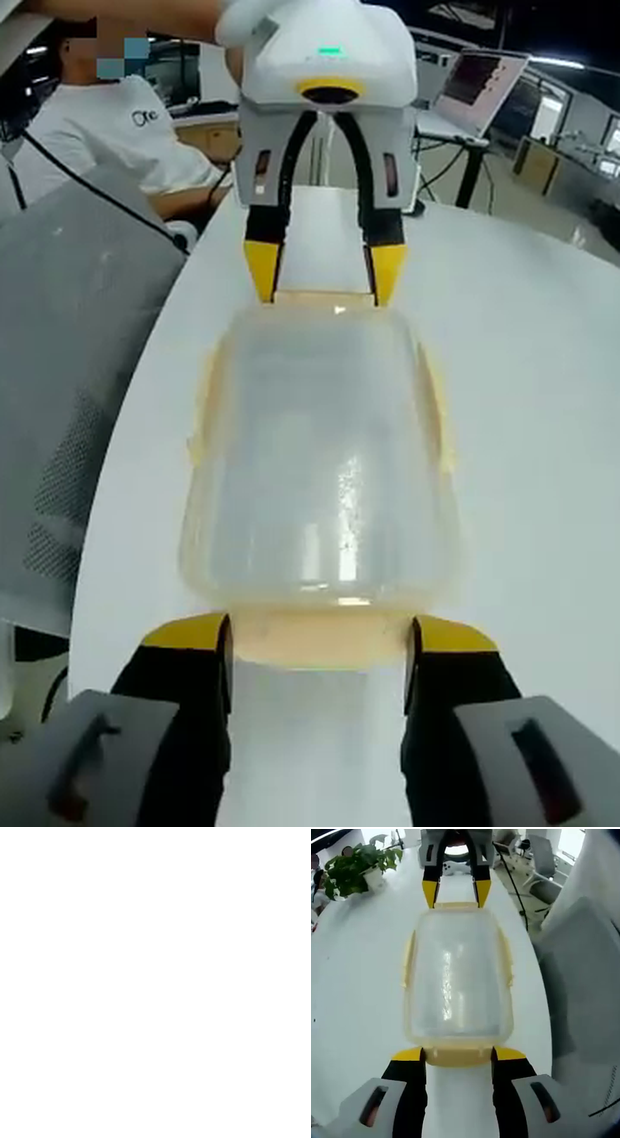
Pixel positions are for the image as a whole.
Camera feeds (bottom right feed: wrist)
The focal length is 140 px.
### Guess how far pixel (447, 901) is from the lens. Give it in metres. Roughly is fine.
0.33

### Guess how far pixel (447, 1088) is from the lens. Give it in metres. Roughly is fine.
0.17

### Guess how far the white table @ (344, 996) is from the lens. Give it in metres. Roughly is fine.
0.23

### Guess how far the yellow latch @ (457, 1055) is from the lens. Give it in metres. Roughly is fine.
0.11

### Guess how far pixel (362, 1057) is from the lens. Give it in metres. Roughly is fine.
0.18

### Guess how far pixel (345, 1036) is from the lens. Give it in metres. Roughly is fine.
0.19

